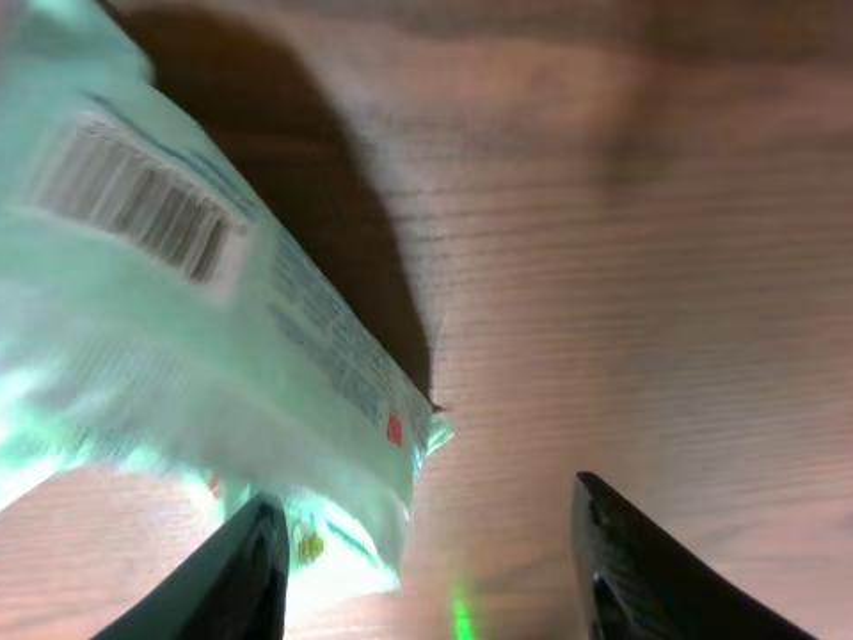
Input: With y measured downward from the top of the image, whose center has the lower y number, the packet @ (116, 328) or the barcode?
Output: the barcode
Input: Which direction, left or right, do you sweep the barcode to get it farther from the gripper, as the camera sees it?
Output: left
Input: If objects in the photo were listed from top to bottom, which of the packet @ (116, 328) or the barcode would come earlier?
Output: the barcode
